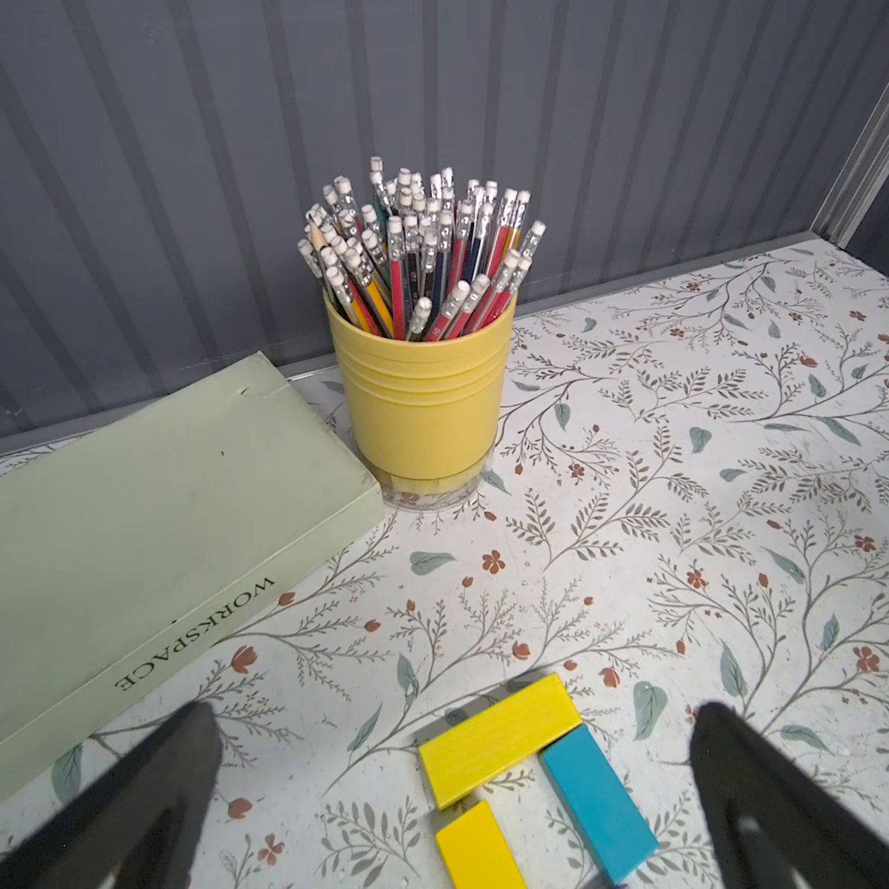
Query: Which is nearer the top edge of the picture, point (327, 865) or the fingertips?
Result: The fingertips
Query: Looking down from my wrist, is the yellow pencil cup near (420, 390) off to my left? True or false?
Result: True
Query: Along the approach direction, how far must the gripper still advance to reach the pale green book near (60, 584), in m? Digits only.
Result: 0.166
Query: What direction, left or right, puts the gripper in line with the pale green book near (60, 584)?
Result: left
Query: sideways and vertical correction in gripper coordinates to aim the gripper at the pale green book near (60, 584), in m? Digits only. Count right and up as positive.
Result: (-0.233, -0.116)
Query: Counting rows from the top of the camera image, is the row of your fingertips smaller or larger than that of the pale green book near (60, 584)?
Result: Larger
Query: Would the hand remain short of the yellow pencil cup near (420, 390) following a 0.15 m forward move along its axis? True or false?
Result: True
